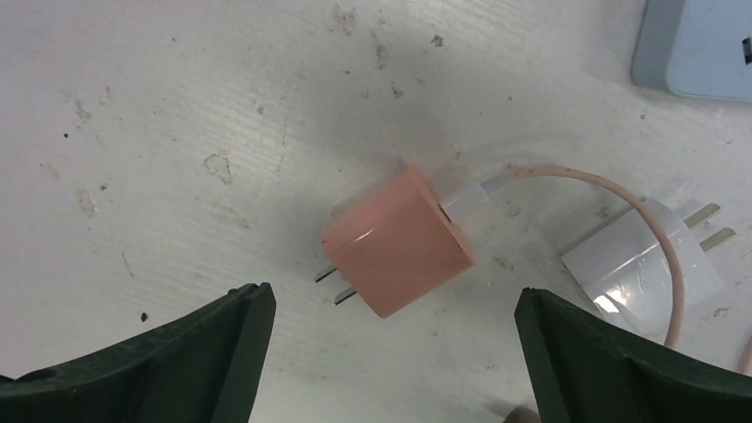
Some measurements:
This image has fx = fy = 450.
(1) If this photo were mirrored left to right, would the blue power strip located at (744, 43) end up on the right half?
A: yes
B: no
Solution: B
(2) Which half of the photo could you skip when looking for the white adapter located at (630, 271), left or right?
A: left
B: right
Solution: A
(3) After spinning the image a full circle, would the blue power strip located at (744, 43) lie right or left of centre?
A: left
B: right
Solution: B
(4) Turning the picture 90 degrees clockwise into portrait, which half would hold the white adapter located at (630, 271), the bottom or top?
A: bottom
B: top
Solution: A
